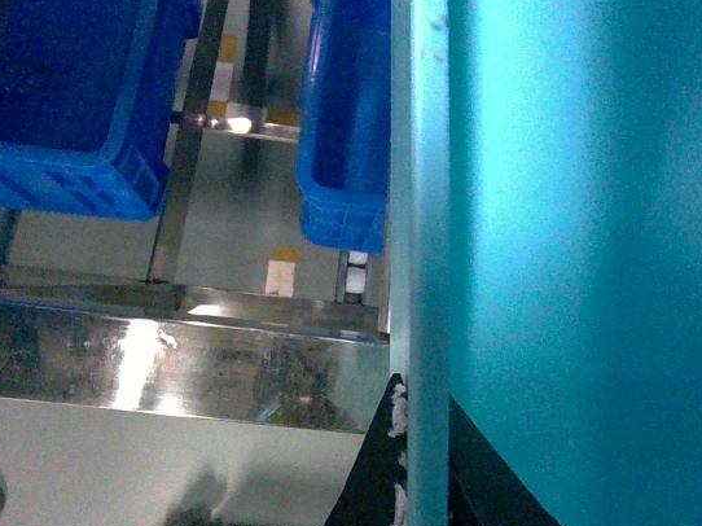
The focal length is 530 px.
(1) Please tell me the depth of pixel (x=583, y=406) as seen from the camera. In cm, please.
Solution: 15.3cm
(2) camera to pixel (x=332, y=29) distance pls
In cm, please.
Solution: 53.5cm
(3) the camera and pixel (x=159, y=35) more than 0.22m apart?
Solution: yes
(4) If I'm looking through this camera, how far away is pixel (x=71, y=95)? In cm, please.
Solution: 62.2cm
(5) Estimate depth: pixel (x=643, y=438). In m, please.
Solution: 0.154m
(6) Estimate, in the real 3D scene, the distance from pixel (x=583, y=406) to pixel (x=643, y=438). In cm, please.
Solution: 2.2cm
